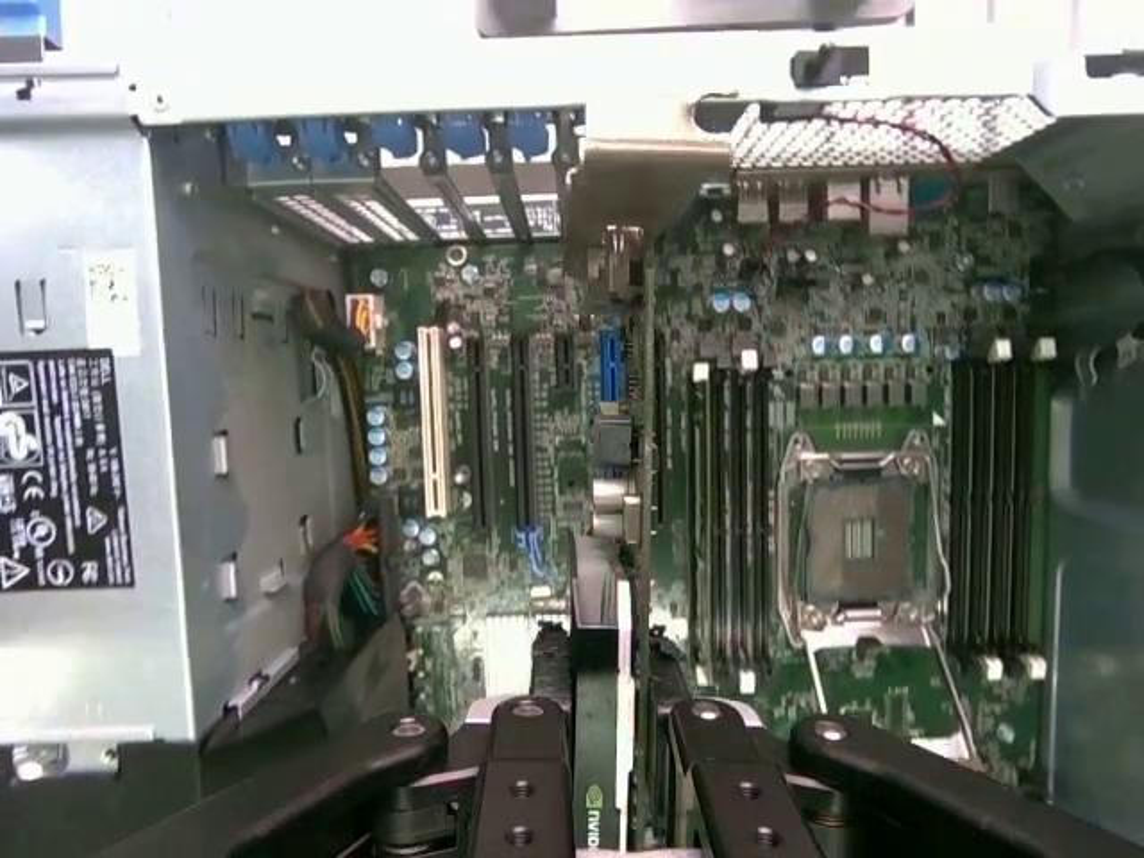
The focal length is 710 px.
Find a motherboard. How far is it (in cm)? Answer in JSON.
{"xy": [848, 428], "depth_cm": 32.9}
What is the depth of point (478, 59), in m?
0.172
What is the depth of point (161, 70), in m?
0.173
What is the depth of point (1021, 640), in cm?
33.2
